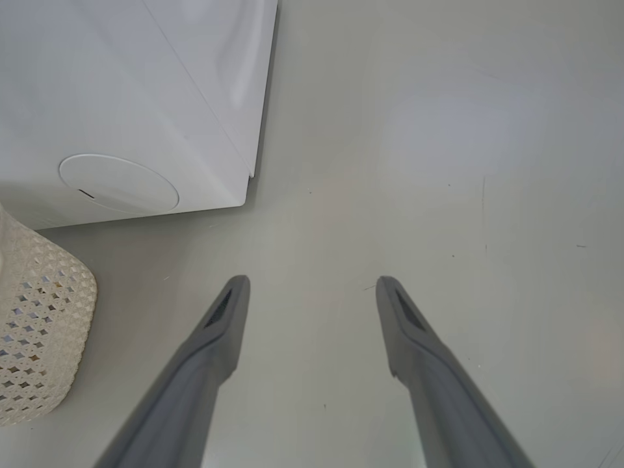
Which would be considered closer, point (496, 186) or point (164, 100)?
point (164, 100)

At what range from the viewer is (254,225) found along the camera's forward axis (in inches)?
13.53

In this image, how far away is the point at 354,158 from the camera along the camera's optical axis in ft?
1.146

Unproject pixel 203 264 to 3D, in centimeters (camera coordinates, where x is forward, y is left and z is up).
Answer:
(34.0, 11.7, -3.3)

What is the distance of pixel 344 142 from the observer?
363 mm

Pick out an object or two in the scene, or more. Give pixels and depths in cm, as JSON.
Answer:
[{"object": "basket", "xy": [15, 312], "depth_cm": 25.3}, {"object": "washing machine", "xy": [81, 97], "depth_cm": 20.4}]

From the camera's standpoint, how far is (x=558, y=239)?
0.868ft

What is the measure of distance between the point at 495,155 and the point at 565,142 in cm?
6.3

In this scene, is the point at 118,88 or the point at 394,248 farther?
the point at 394,248

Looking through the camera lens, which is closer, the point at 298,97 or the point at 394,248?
the point at 394,248

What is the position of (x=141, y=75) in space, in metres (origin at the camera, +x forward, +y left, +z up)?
(0.193, 0.107, 0.099)

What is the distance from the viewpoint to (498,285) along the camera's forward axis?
0.261 metres

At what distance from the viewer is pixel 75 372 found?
31.2cm

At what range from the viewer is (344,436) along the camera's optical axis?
9.55 inches

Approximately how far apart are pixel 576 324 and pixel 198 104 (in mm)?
335

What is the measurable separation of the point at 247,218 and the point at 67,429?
0.916 feet

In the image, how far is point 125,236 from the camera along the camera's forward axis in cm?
38.4

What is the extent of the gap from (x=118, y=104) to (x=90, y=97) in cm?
1.8
